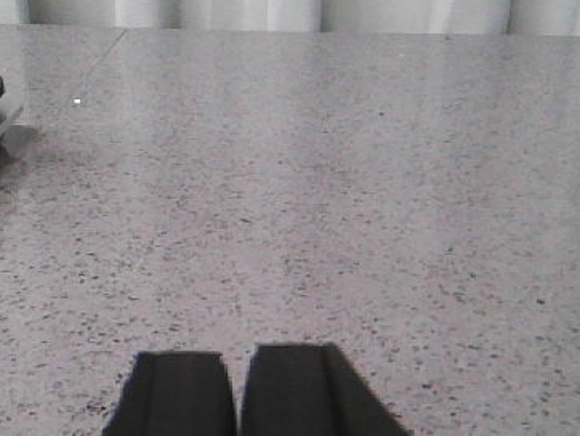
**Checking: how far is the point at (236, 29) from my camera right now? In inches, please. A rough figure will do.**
29 in, roughly.

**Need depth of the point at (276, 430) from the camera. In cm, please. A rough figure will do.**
Its depth is about 9 cm.

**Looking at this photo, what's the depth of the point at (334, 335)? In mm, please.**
It's roughly 295 mm from the lens.

